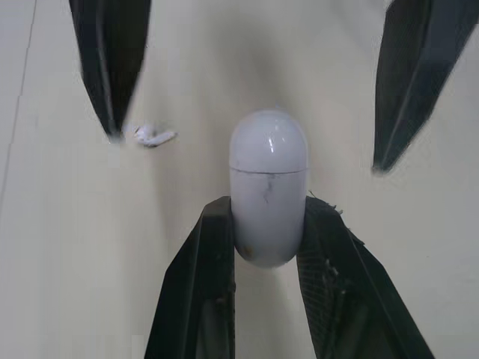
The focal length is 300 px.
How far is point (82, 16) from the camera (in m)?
0.074
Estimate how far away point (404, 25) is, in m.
0.078
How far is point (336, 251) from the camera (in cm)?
6.6
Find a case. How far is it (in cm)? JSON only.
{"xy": [268, 186], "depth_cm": 7.2}
